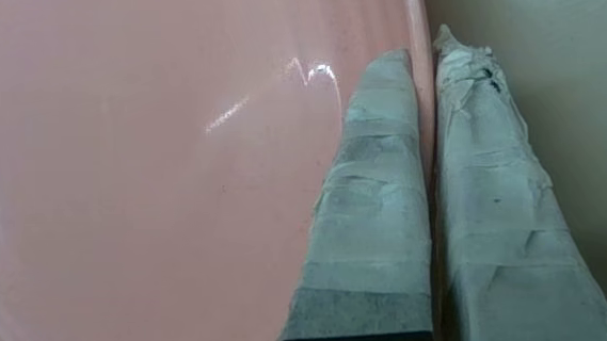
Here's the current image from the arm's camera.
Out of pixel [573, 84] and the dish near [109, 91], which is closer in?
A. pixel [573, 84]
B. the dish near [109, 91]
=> A
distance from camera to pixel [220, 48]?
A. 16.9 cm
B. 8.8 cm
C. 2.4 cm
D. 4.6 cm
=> A
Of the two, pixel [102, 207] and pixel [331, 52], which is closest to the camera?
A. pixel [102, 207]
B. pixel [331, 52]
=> B
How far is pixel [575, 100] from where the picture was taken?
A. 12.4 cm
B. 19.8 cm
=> A
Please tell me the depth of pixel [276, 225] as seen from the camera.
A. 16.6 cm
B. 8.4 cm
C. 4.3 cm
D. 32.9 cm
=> A
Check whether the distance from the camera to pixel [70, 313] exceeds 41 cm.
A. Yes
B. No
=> B
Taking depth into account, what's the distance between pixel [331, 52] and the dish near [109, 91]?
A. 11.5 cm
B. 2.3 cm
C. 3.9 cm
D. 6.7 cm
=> D
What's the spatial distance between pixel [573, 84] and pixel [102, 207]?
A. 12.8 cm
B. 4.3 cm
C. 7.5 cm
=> A
